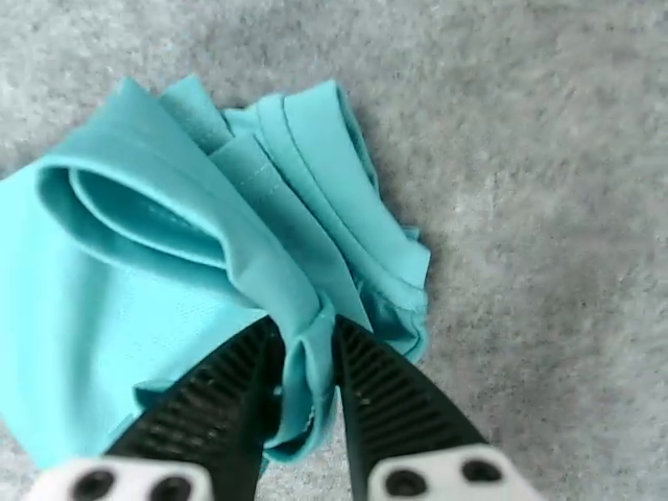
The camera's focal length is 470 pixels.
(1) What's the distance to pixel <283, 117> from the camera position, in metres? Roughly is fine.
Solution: 0.14 m
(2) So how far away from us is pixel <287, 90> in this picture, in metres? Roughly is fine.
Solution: 0.16 m
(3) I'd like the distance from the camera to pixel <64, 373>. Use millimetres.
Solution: 163 mm
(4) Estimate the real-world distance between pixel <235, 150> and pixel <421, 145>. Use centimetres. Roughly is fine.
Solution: 6 cm
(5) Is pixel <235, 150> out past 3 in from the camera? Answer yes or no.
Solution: yes
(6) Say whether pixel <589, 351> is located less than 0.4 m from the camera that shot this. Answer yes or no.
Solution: yes
